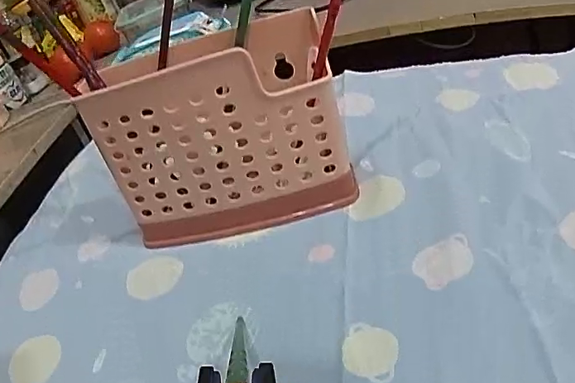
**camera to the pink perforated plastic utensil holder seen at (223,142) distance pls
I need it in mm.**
361 mm

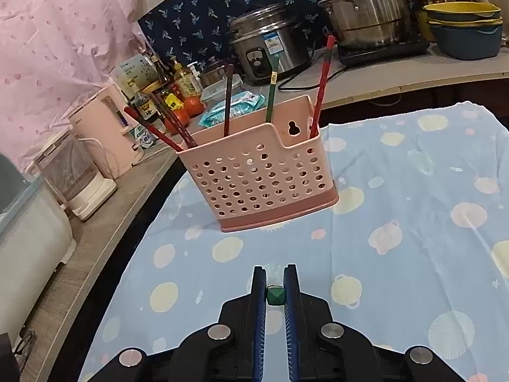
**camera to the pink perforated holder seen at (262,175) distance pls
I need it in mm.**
369 mm

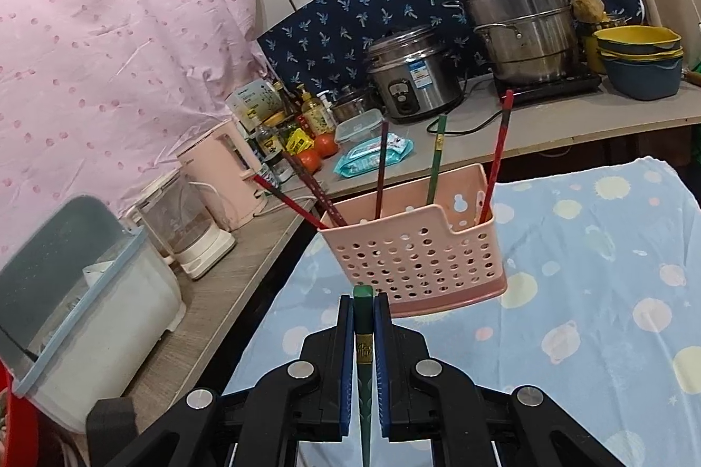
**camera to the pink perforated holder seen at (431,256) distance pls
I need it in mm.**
340 mm

